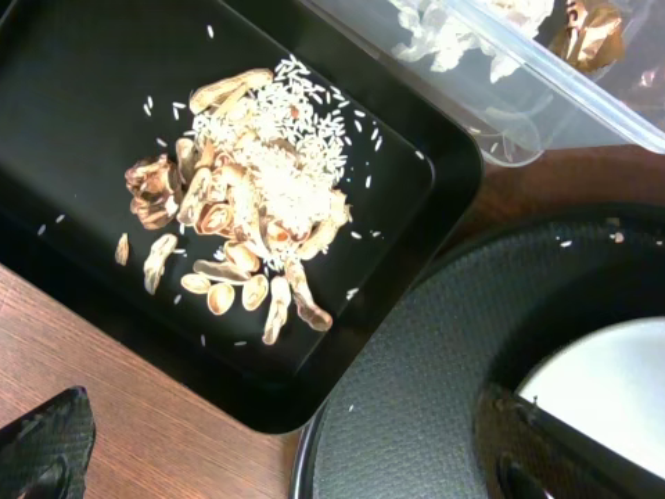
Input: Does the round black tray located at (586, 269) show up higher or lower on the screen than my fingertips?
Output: higher
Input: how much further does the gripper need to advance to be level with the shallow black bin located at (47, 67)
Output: approximately 199 mm
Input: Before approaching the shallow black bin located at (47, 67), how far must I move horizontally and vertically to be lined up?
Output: 134 mm to the left, 54 mm up
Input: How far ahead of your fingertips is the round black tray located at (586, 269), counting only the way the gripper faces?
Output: approximately 169 mm
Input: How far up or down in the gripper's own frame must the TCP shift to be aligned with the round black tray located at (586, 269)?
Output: 58 mm down
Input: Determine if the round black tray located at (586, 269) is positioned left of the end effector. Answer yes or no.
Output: no
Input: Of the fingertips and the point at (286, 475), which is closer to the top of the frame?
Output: the fingertips
